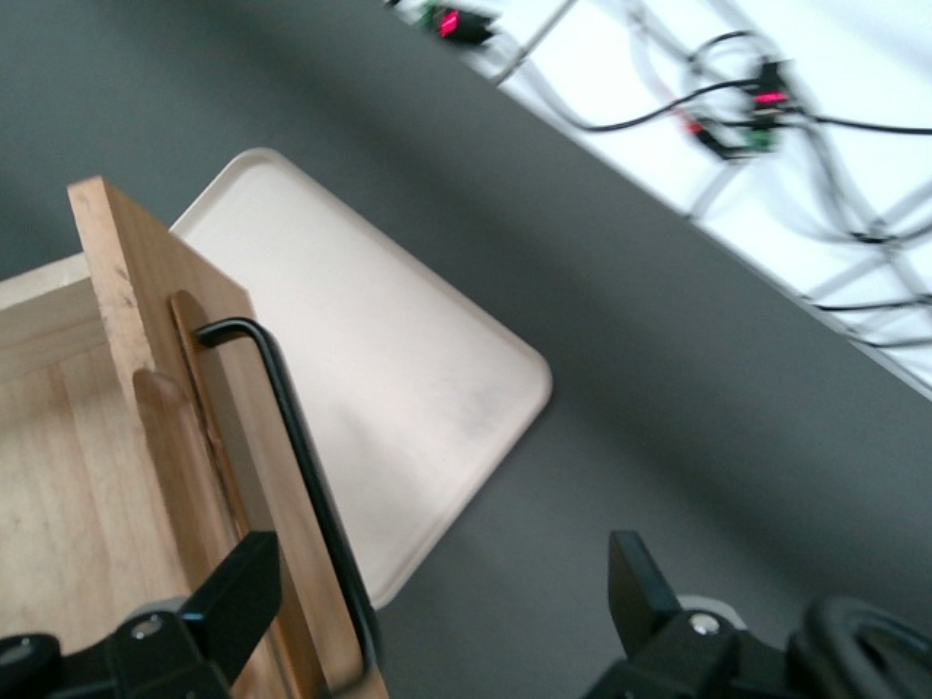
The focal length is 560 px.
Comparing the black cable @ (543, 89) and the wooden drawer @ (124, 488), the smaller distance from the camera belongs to the wooden drawer.
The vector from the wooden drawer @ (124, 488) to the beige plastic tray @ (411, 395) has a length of two hundred seventy-one millimetres.
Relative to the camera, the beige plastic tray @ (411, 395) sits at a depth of five hundred sixteen millimetres.
